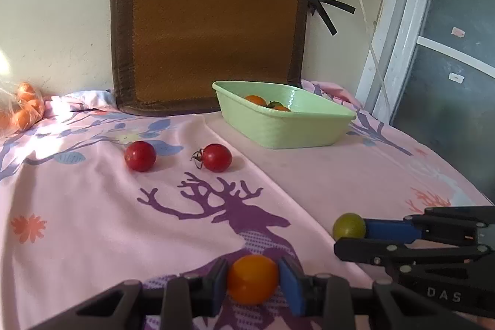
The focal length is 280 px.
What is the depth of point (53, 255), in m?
0.143
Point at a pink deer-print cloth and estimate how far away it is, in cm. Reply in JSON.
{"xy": [66, 223], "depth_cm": 16.7}
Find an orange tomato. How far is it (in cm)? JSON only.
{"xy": [251, 278], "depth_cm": 13.4}
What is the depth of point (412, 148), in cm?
46.8
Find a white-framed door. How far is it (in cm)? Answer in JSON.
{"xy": [473, 93], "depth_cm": 44.3}
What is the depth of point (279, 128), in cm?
30.5
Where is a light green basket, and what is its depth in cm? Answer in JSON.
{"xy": [288, 130], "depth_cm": 31.1}
